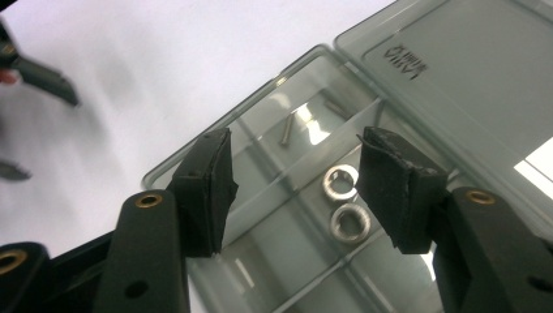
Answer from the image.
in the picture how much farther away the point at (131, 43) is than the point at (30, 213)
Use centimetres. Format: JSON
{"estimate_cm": 3.8}
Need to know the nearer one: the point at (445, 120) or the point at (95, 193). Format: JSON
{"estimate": "point at (445, 120)"}
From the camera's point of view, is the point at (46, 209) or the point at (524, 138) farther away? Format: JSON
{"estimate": "point at (46, 209)"}
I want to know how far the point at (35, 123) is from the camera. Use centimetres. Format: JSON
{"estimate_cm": 25.2}
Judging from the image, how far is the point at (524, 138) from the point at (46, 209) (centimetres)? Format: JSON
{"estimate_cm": 32.8}
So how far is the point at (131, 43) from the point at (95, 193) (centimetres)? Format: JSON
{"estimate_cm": 13.9}
